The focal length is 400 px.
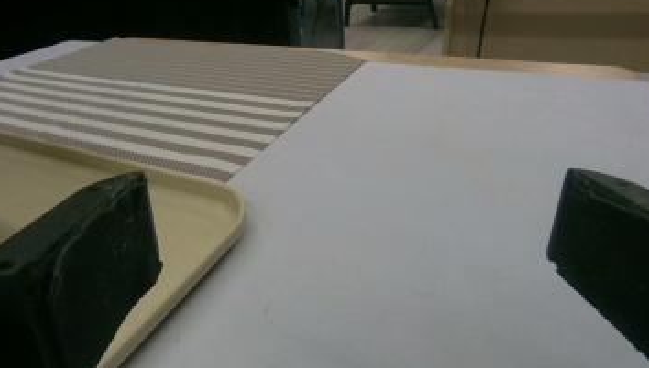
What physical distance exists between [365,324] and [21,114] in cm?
42.5

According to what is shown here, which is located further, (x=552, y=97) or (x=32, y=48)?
(x=32, y=48)

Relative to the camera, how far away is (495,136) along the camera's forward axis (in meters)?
0.290

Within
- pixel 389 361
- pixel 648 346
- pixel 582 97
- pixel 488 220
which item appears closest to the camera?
pixel 648 346

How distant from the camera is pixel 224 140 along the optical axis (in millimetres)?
321

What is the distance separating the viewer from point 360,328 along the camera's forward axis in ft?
0.545

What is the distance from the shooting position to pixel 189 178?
9.90 inches

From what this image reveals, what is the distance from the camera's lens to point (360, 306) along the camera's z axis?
0.176 m

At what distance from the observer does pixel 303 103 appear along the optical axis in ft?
1.211

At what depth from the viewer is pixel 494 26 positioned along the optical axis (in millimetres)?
1352

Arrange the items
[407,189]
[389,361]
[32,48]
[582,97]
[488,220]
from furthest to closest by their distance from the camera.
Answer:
[32,48]
[582,97]
[407,189]
[488,220]
[389,361]

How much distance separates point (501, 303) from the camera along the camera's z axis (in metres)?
0.170

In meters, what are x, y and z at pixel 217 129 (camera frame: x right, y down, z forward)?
(-0.091, -0.046, 0.339)

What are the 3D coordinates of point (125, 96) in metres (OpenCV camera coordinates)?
(-0.212, -0.093, 0.424)

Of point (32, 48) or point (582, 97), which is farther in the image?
point (32, 48)

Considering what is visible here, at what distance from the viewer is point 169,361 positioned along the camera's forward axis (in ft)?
0.528

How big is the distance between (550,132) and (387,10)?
12.789 feet

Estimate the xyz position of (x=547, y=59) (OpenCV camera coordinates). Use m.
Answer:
(0.752, -0.421, 1.348)

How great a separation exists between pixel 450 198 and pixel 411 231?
39mm

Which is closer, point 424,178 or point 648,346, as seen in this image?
point 648,346

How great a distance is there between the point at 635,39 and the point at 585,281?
5.051ft

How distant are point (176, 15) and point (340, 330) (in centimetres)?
130.5

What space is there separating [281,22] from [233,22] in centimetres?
22.3
